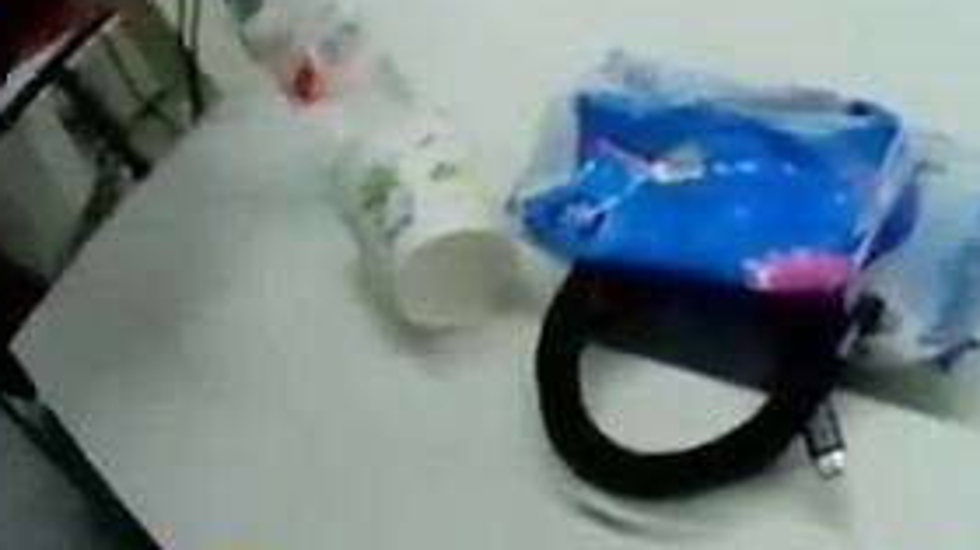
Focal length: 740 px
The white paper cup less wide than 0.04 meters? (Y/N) N.
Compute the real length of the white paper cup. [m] 0.100 meters.
